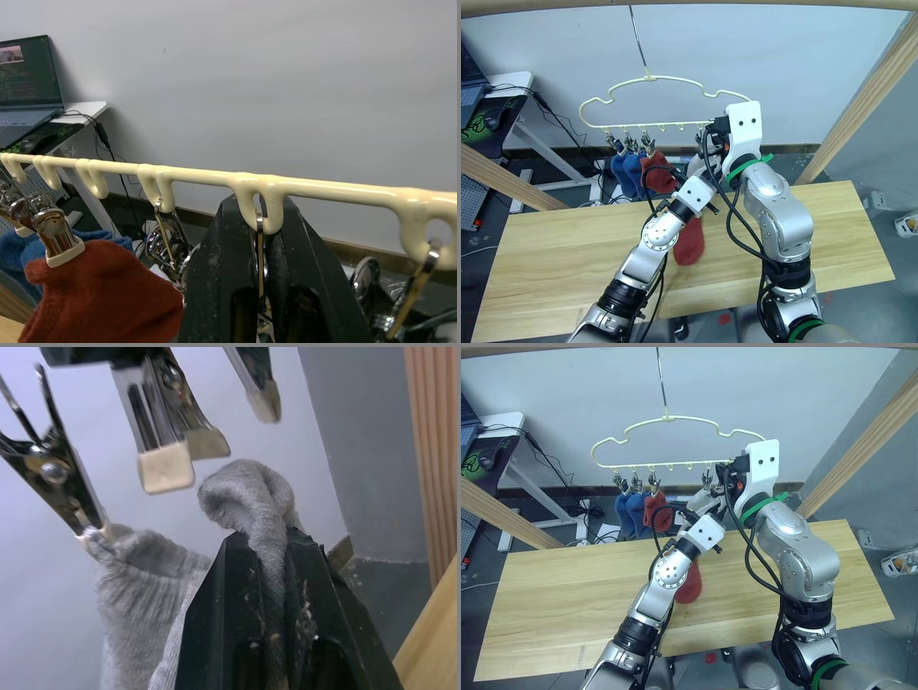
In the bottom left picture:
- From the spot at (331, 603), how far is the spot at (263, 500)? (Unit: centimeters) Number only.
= 3.4
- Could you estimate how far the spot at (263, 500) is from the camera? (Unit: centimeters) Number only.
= 8.8
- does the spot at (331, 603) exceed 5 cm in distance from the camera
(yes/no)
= yes
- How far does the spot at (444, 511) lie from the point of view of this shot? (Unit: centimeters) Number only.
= 36.4
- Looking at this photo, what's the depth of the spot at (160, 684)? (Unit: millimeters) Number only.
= 89
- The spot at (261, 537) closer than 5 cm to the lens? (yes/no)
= no
